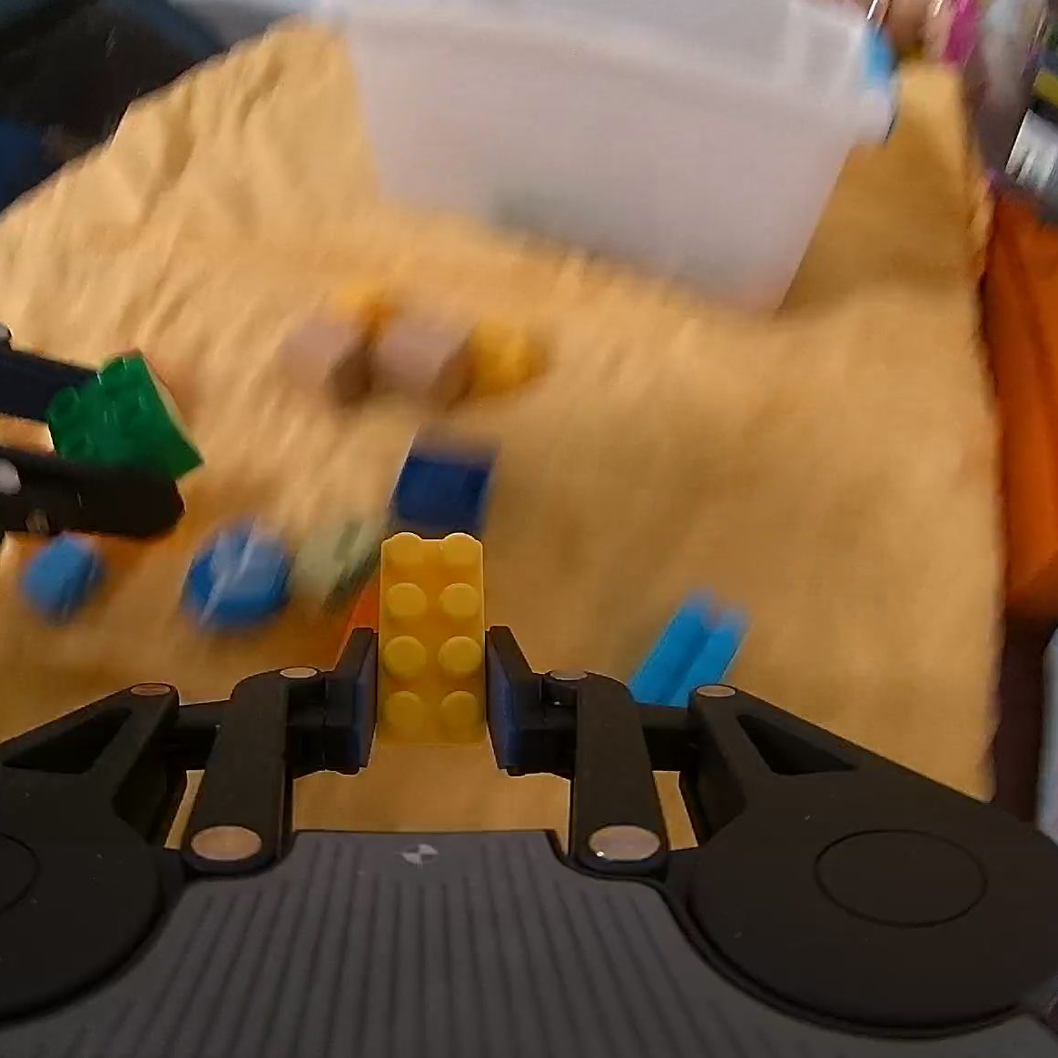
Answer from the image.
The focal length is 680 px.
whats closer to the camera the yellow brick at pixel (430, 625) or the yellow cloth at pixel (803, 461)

the yellow brick

